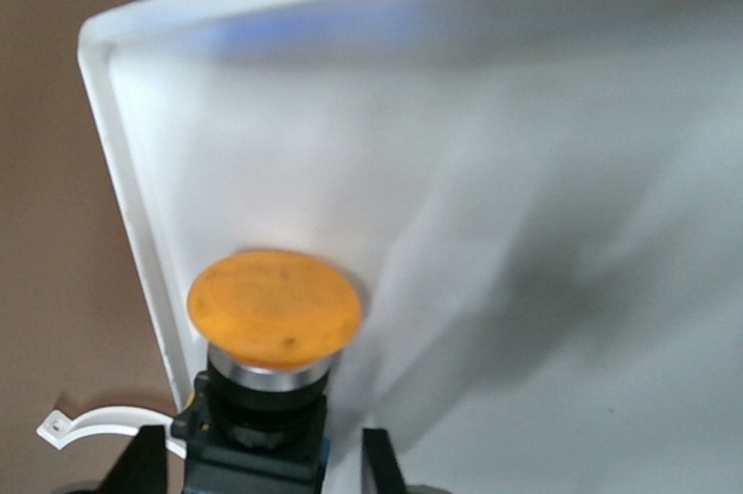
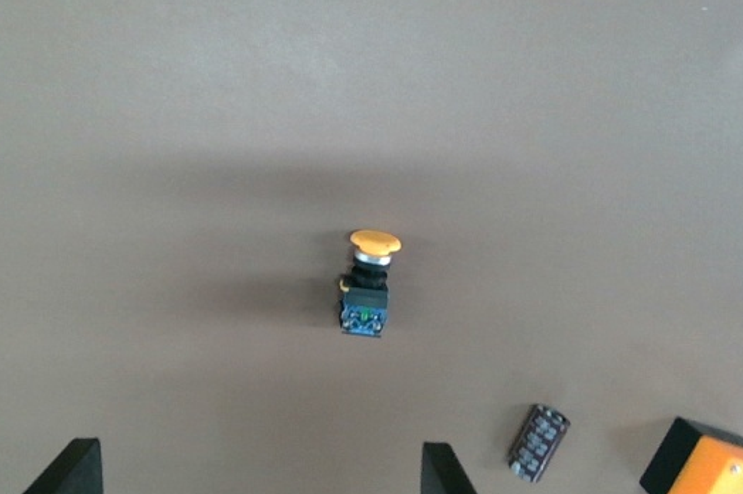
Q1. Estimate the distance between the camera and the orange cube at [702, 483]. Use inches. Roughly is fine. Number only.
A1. 18

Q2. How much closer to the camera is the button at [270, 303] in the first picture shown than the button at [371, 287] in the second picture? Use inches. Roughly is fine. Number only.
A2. 12

